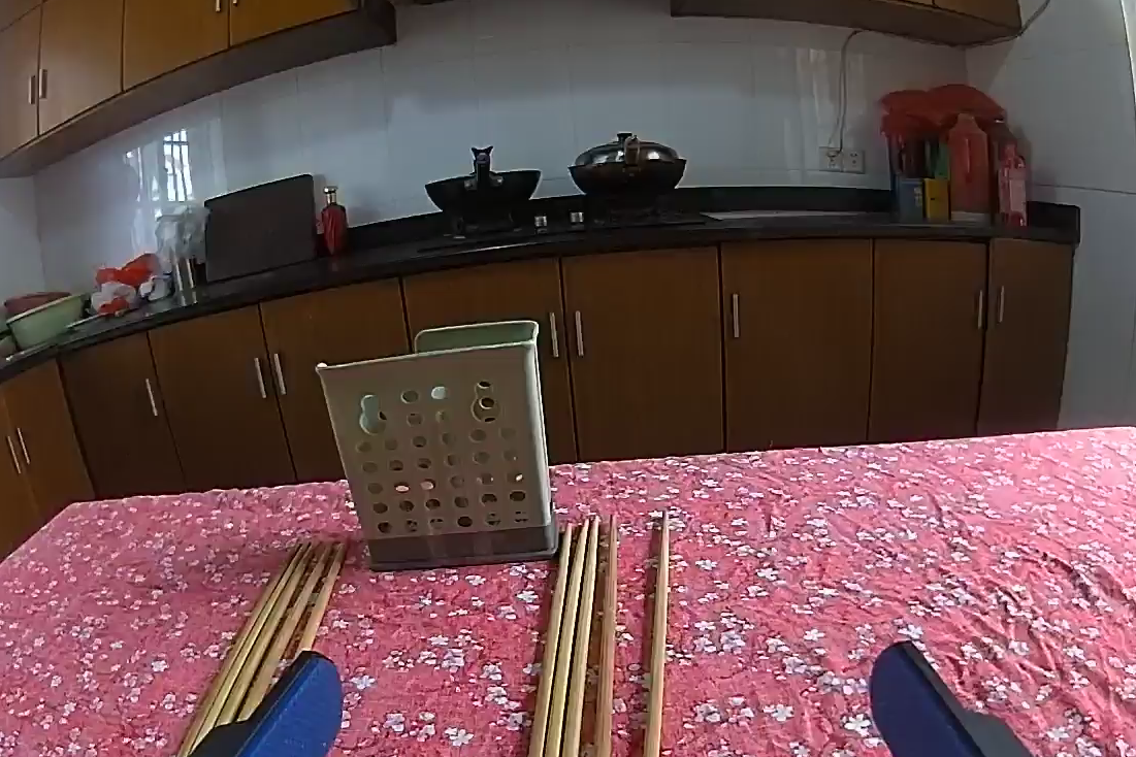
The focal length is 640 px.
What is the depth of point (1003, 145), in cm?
147.2
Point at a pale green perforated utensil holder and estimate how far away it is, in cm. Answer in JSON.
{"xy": [445, 446], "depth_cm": 37.2}
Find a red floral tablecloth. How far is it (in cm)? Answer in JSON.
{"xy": [998, 647], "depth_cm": 28.2}
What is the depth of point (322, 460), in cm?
154.8
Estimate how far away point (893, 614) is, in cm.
32.4
